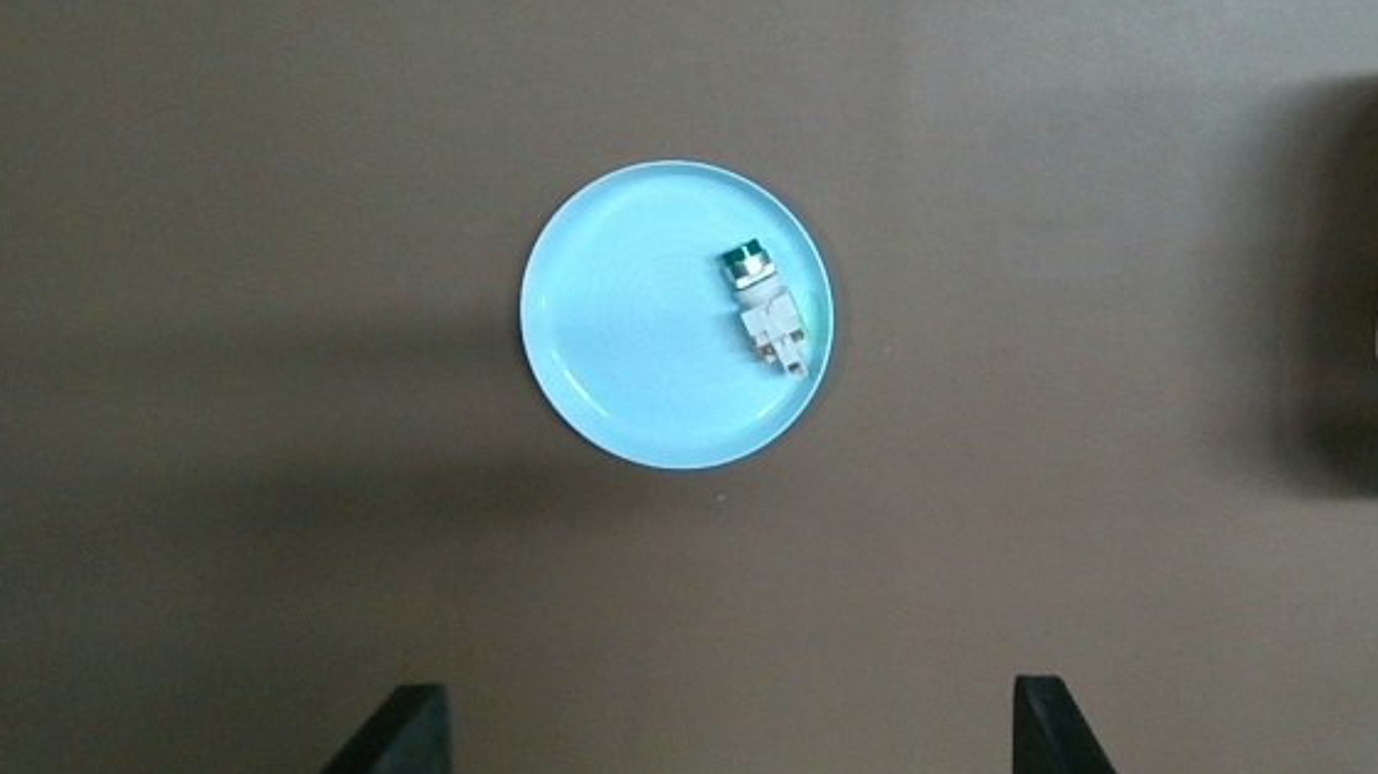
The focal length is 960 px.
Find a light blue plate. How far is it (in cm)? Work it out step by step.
Position in the image: (637, 343)
Edges: (521, 314), (831, 314)
Size in pixels = 831 - 521 = 310 px
Real size ≈ 18.5 cm
Depth = focal length × real size / size in pixels = 960 × 18.5 / 310 = 57.3 cm
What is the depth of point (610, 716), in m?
0.635
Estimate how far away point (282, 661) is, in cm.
63.3
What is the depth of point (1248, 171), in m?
0.553
